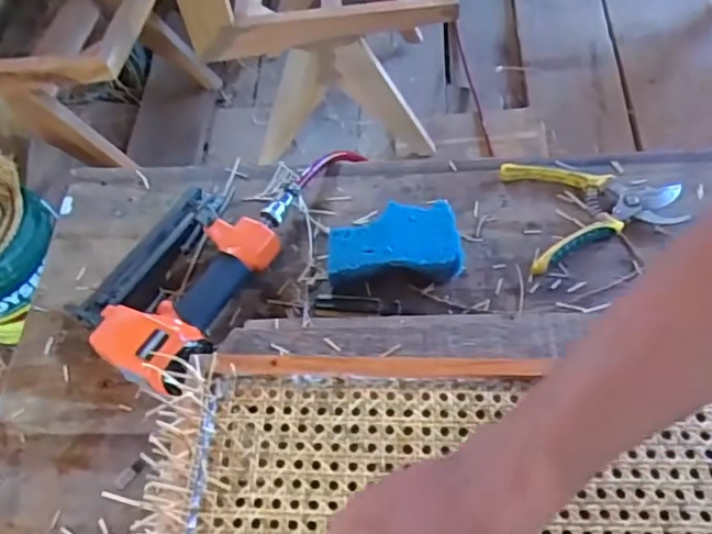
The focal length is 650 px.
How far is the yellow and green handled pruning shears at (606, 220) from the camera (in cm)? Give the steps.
Edges: (500, 166), (690, 218)
Physical span parallel to the image plane ~ 21.2 cm
Span in the image = sqrt((690 - 500)**2 + (218 - 166)**2) = 197 px
Distance from the camera = focal length * physical span / span in the image = 650 * 21.2 / 197 = 69.9 cm
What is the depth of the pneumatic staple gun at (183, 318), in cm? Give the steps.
Edges: (292, 190), (134, 381)
Physical span parallel to the image plane ~ 25.6 cm
Span in the image = sqrt((292 - 134)**2 + (381 - 190)**2) = 248 px
Distance from the camera = focal length * physical span / span in the image = 650 * 25.6 / 248 = 67.1 cm
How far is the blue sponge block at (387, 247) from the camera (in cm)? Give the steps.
Edges: (328, 244), (461, 241)
Physical span parallel to the image plane ~ 13.8 cm
Span in the image = sqrt((461 - 328)**2 + (244 - 241)**2) = 133 px
Distance from the camera = focal length * physical span / span in the image = 650 * 13.8 / 133 = 67.4 cm
